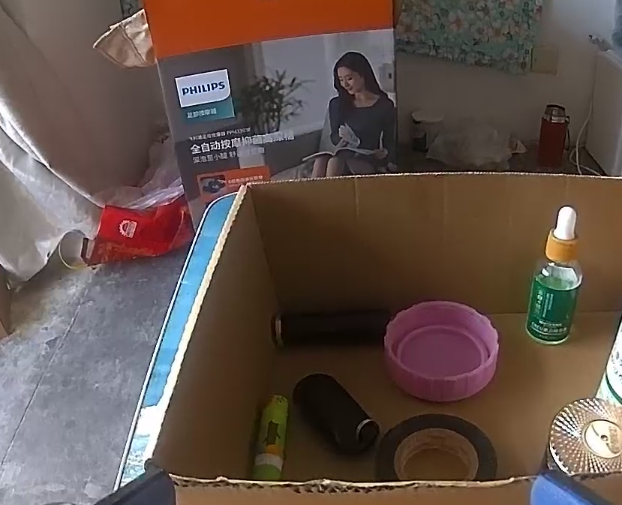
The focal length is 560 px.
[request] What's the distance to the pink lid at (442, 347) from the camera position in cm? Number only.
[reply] 36.7
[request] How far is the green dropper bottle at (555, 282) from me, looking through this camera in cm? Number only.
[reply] 34.2
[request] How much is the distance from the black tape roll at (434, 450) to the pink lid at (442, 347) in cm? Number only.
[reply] 8.4
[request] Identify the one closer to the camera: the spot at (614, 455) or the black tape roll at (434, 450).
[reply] spot at (614, 455)
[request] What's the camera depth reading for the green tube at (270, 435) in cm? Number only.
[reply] 31.4
